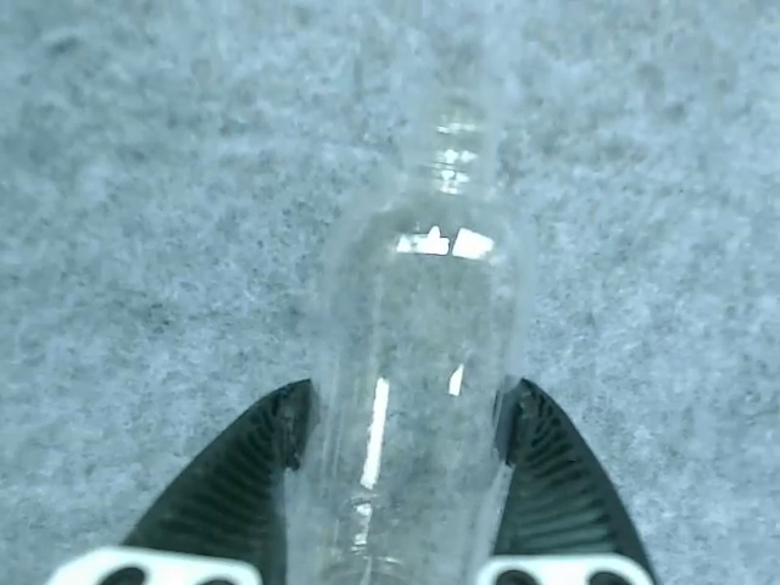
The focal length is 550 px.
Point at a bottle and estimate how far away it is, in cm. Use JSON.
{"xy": [423, 291], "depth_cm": 11.6}
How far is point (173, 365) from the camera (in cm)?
12.2
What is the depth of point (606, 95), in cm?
11.6
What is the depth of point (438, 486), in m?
0.13
